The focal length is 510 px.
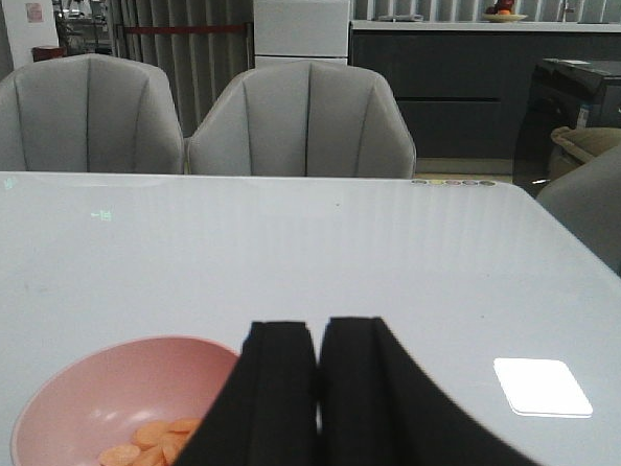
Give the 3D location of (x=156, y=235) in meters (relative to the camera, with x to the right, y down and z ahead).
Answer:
(-0.198, 0.003, 0.659)

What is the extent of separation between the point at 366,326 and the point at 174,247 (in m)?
0.55

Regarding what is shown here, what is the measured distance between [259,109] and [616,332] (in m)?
0.85

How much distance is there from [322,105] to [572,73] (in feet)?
3.78

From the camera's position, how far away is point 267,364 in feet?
0.32

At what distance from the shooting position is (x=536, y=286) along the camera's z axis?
55.3 cm

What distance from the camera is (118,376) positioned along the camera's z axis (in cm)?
35.3

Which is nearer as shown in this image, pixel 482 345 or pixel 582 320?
pixel 482 345

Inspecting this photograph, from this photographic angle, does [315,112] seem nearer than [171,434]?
No

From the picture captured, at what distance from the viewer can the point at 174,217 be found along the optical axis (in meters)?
0.71

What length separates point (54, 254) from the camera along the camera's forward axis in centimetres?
60.6

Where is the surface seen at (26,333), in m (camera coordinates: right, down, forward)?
(-0.252, 0.089, 0.461)

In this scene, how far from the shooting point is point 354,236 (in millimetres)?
664

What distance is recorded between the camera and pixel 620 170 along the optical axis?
74.8 cm

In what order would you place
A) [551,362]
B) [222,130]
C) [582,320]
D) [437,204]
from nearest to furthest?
1. [551,362]
2. [582,320]
3. [437,204]
4. [222,130]

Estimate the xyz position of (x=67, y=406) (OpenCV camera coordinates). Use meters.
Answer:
(-0.152, 0.109, 0.327)

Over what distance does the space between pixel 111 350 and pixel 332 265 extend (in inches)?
11.36

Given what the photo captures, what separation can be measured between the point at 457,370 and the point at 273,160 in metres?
0.81

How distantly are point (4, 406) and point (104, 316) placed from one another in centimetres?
12.4

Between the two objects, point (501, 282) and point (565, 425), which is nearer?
point (565, 425)

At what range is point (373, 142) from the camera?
1.08 m

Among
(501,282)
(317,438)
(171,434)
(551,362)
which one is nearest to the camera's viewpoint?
(317,438)

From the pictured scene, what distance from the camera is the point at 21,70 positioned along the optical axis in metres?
1.13
